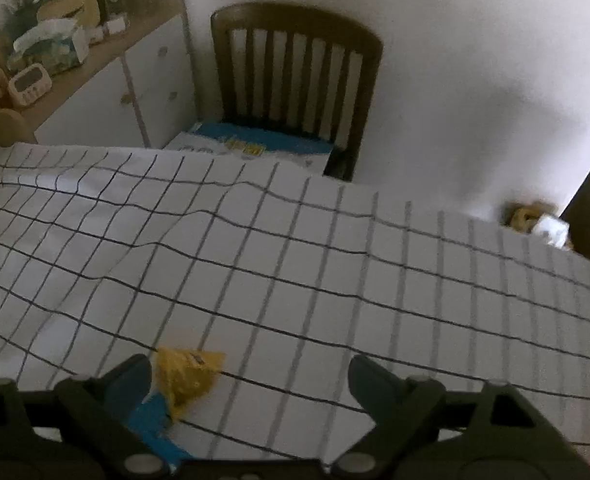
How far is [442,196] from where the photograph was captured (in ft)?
3.815

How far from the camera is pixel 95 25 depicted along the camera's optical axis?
669mm

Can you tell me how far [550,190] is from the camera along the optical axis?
1001mm

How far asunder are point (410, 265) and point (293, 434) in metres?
0.192

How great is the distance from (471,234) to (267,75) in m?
0.780

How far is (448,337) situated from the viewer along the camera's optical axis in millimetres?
298

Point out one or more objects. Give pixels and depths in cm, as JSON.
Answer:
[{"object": "blue snack packet", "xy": [155, 428], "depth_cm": 20.2}, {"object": "cabinet-top clutter", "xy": [51, 42], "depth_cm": 50.7}]

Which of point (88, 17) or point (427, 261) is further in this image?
point (88, 17)

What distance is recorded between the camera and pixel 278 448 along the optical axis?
0.769 ft

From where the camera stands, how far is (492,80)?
809 mm

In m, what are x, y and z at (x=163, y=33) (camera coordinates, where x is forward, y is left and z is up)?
(0.760, 0.311, 0.530)

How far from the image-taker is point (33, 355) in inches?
9.96

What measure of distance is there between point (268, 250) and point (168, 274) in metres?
0.096

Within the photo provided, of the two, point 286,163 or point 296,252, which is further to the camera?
point 286,163

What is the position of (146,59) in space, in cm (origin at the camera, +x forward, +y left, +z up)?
(72.9, 33.5, 43.8)

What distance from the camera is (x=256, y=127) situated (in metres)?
1.028

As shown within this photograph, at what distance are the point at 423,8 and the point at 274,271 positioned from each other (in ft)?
2.630
